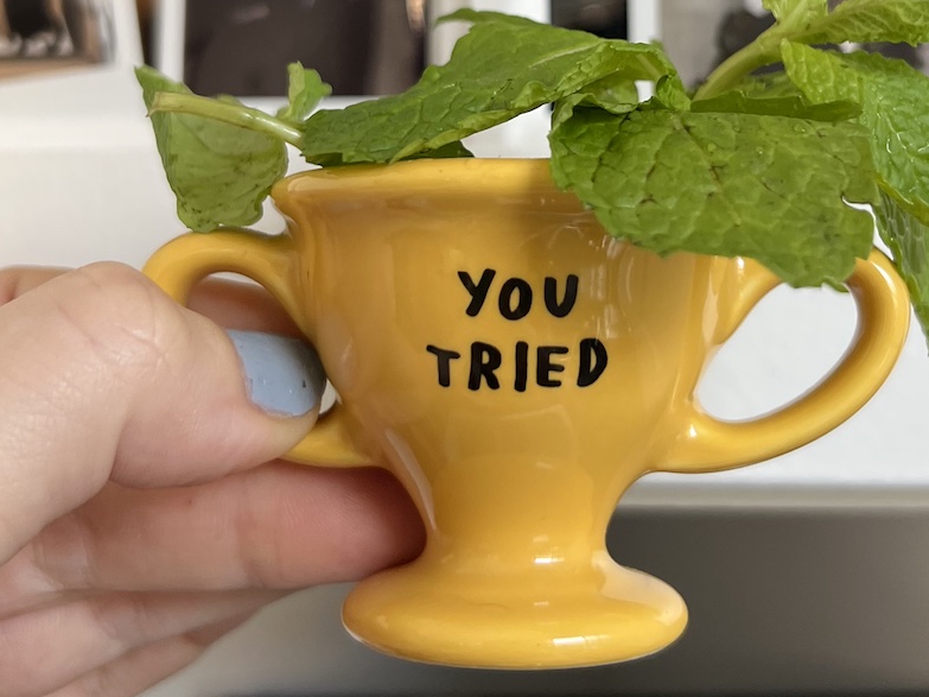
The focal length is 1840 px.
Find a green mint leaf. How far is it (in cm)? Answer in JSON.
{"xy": [478, 88], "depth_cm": 23.7}
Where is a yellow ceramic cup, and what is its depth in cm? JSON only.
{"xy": [516, 393], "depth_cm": 24.8}
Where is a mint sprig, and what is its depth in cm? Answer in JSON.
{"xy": [673, 140], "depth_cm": 23.3}
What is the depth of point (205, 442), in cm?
26.0
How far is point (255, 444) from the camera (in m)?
0.265
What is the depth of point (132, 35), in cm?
35.3
